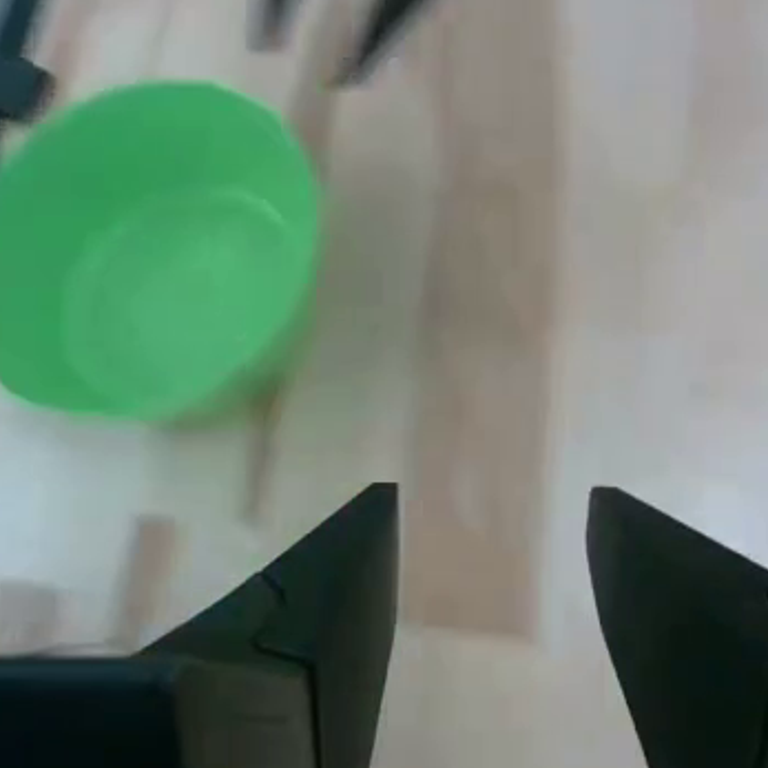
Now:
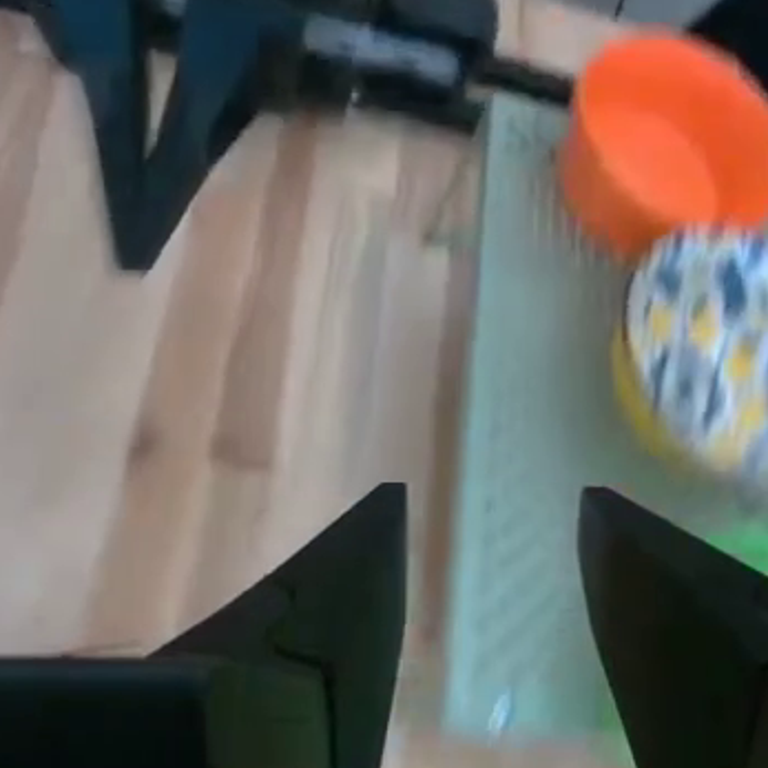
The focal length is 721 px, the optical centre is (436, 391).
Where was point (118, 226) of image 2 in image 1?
moved
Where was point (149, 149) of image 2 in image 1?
moved
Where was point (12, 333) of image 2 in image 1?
[594, 161]
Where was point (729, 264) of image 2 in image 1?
out of view
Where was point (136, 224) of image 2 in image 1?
moved
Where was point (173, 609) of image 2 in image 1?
out of view
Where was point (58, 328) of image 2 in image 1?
[658, 145]
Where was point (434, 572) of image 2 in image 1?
out of view
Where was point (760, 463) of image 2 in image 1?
out of view
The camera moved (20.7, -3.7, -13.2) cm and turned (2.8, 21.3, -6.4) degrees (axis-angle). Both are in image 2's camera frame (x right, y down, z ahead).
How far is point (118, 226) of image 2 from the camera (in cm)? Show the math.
Match in image 1: it moved, so can't triangulate
Depth ≈ 19.7 cm
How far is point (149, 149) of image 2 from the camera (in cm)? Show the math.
Match in image 1: it moved, so can't triangulate
Depth ≈ 20.1 cm
